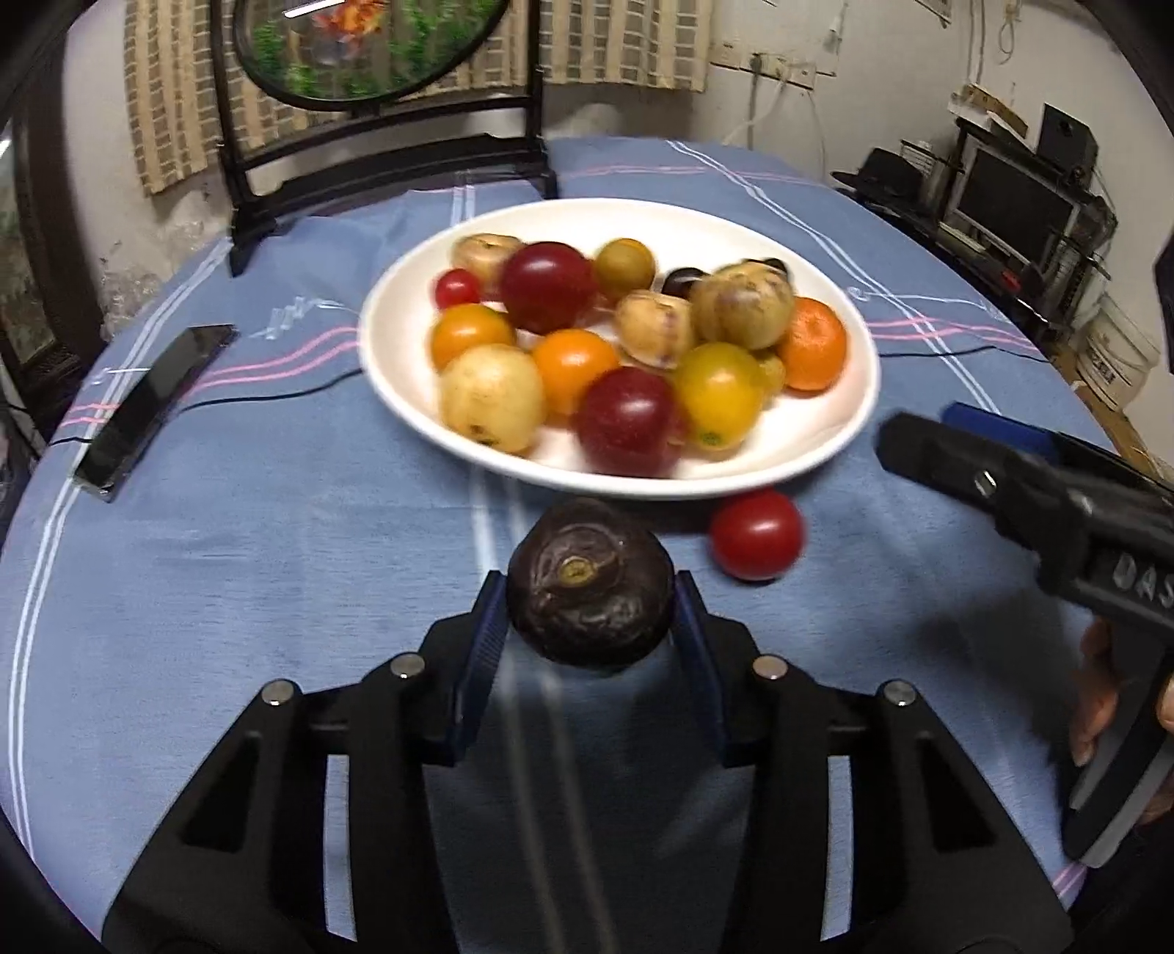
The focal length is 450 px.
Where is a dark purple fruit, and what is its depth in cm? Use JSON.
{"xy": [588, 581], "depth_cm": 10.9}
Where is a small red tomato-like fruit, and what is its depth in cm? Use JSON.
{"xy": [756, 531], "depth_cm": 13.1}
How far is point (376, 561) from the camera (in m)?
0.14
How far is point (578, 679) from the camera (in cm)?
12.3
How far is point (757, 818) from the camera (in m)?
0.04
